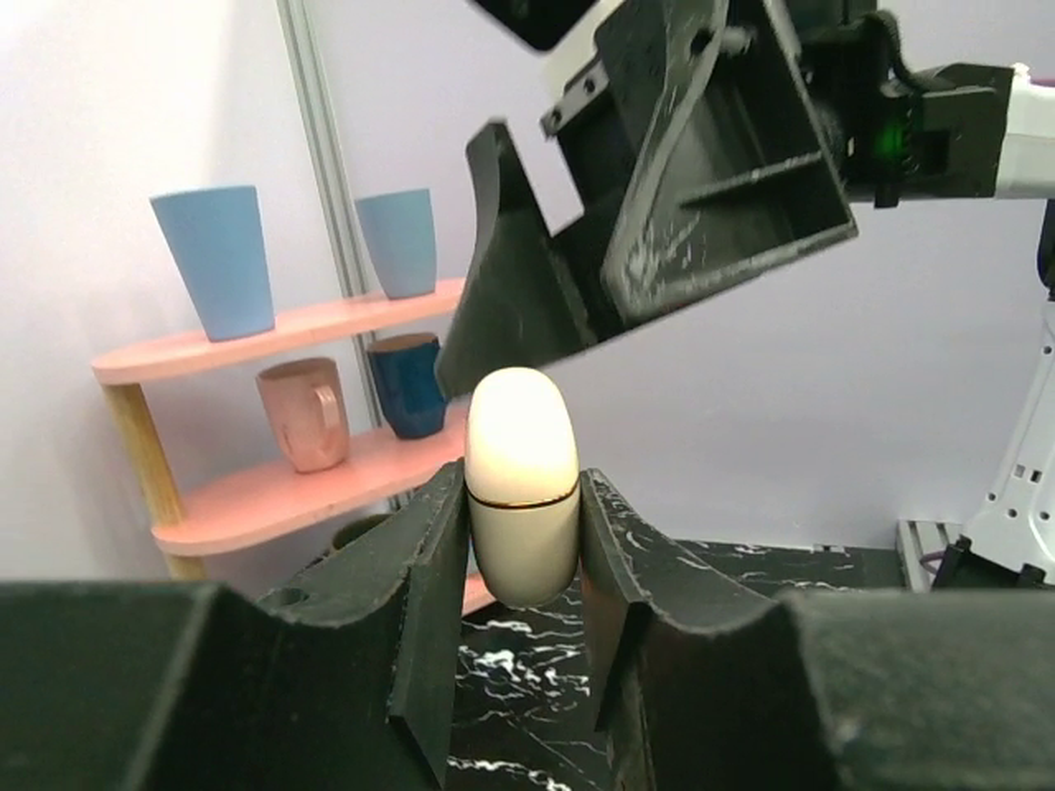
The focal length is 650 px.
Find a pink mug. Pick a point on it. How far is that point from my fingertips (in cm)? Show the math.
Where the fingertips would meet: at (521, 485), depth ≈ 14.9 cm
Pink mug: at (302, 396), depth ≈ 65.3 cm
Ahead = object depth - fingertip depth = 65.3 - 14.9 = 50.4 cm
Right of the fingertips ≈ -22.9 cm
Down from the fingertips ≈ -2.5 cm
Distance = √(ahead² + right² + down²) = √(50.4² + (-22.9)² + (-2.5)²) = 55.4 cm
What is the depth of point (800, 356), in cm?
77.3
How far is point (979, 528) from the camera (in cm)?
45.6
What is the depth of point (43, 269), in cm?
59.3
